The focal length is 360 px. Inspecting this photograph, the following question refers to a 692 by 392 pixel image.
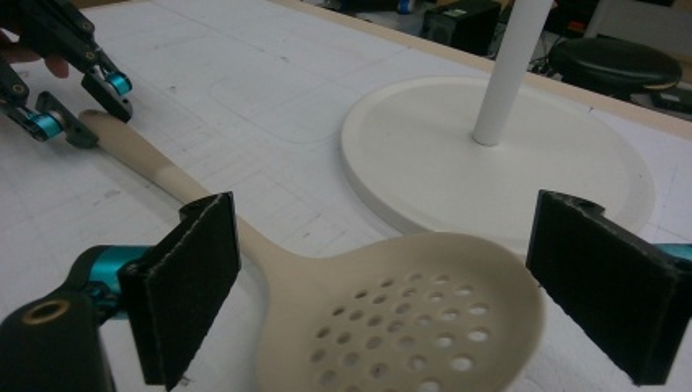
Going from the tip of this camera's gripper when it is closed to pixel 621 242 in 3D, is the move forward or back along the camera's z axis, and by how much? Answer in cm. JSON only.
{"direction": "back", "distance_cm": 4.6}

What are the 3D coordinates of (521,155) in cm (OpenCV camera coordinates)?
(11.7, -2.6, 23.5)

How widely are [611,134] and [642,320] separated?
250 millimetres

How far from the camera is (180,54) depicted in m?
0.388

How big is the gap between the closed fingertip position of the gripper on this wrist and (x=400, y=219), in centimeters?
8.7

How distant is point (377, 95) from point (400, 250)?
0.555ft

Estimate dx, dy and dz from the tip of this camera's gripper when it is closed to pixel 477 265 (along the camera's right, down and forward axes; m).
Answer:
(0.042, 0.020, 0.024)

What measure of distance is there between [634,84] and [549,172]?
3.010 ft

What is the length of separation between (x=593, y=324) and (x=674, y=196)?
0.735 ft

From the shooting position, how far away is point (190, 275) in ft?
0.234

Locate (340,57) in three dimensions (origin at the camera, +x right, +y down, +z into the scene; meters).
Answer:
(-0.006, -0.150, 0.386)

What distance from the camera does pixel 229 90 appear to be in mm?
324

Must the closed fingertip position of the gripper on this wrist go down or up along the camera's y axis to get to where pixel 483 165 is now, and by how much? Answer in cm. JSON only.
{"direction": "up", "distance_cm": 2.6}

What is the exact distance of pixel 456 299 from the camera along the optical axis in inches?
5.12

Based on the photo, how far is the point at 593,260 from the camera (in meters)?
0.073

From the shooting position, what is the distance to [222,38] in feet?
1.402

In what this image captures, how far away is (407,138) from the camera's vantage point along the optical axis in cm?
25.0

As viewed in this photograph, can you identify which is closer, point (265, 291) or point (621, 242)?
point (621, 242)

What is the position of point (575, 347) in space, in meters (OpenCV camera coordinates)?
(0.099, 0.065, 0.152)

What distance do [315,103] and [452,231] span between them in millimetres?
178

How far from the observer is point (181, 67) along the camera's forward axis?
361 mm

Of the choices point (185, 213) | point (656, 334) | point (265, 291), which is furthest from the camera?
point (265, 291)

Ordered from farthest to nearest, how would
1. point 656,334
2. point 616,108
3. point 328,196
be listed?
point 616,108
point 328,196
point 656,334

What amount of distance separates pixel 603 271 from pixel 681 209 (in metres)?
0.216

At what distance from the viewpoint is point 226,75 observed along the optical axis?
0.348m

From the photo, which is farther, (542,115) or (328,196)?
(542,115)

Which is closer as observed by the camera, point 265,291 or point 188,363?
point 188,363
